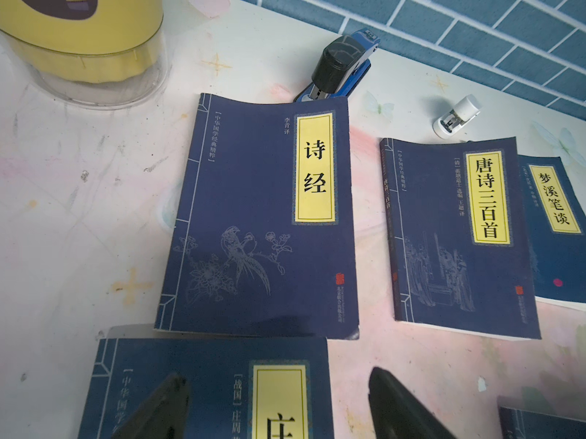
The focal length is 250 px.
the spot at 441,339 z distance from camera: 8 inches
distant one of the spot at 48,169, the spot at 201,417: the spot at 48,169
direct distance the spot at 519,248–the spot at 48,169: 15 inches
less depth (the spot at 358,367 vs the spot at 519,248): the spot at 358,367
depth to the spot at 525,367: 9 inches
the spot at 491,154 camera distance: 10 inches
